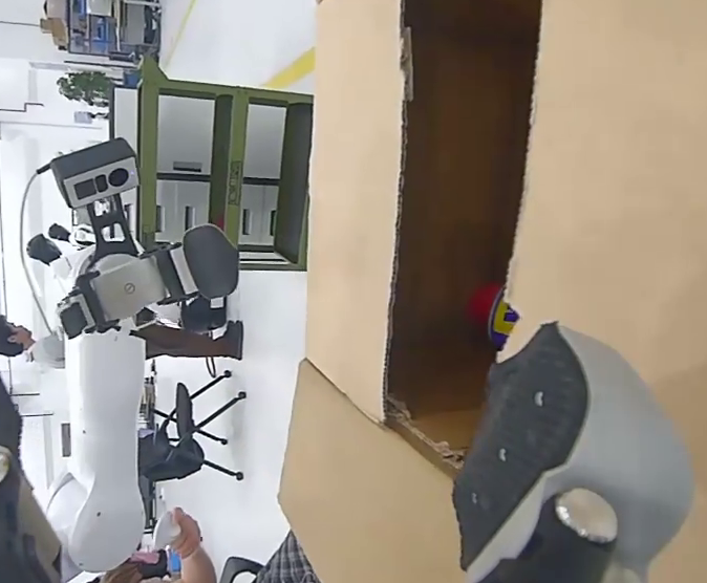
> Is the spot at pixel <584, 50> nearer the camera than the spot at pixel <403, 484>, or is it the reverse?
The spot at pixel <584, 50>.
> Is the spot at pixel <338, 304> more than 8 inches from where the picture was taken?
Yep.
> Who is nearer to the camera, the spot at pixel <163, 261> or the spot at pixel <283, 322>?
The spot at pixel <163, 261>.
